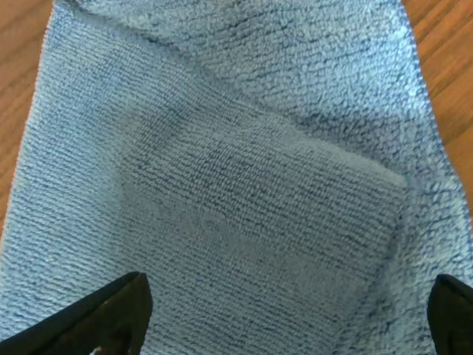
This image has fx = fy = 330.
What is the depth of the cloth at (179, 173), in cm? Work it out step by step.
True span ≈ 16.3 cm
Edges: (15, 173), (454, 173)
Span in the image = 454 − 15 = 439 px
Distance from the camera = focal length × true span / span in the image = 330 × 16.3 / 439 = 12.3 cm
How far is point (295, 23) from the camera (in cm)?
12.3
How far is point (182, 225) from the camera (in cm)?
11.8
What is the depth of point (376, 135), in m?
0.115
